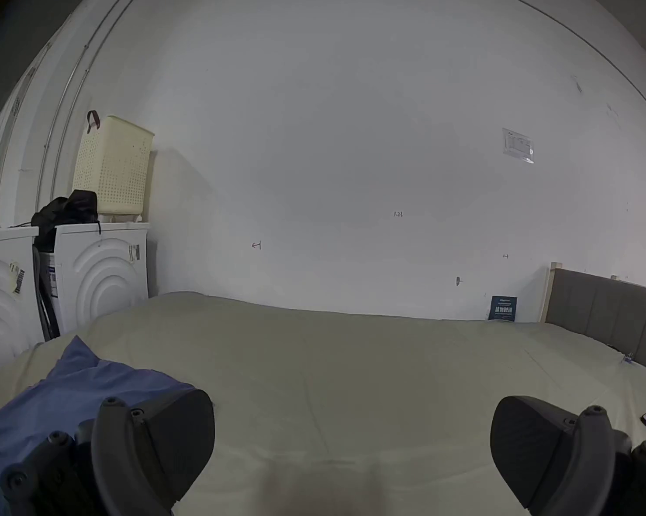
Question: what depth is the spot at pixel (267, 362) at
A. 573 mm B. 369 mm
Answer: A. 573 mm

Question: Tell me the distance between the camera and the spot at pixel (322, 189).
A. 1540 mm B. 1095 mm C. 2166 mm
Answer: B. 1095 mm

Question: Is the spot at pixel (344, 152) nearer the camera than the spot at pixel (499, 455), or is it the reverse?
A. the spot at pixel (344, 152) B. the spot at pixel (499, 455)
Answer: B. the spot at pixel (499, 455)

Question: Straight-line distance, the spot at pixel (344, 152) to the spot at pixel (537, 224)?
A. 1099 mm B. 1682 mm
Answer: A. 1099 mm

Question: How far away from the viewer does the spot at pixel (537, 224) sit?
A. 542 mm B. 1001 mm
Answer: B. 1001 mm

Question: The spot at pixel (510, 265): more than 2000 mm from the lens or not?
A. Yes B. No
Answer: B. No

